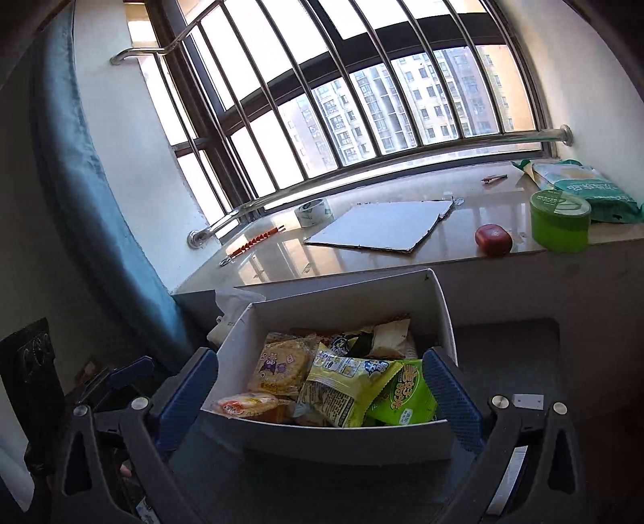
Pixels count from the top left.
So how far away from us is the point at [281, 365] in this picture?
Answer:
317 millimeters.
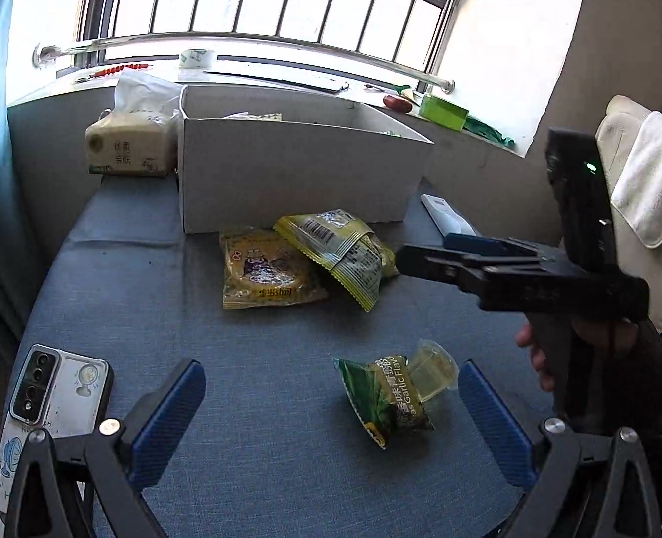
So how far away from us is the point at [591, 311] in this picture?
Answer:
114 millimeters.
